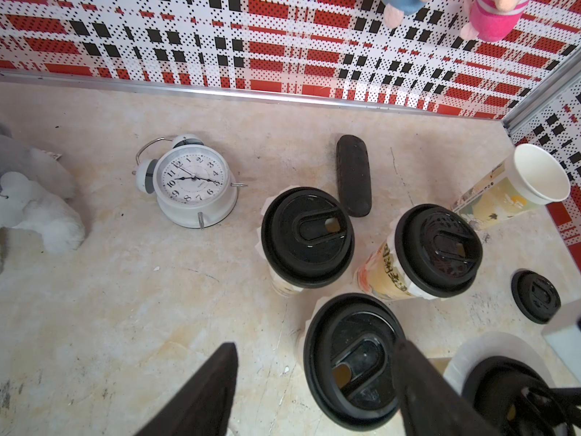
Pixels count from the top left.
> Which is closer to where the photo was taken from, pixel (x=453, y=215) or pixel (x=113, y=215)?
Pixel (x=453, y=215).
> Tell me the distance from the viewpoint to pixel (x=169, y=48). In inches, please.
18.9 inches.
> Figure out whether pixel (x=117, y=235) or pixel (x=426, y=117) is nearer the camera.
Pixel (x=117, y=235).
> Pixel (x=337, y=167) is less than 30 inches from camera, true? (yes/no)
Yes.
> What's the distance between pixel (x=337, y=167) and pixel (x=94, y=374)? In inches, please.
17.2 inches.
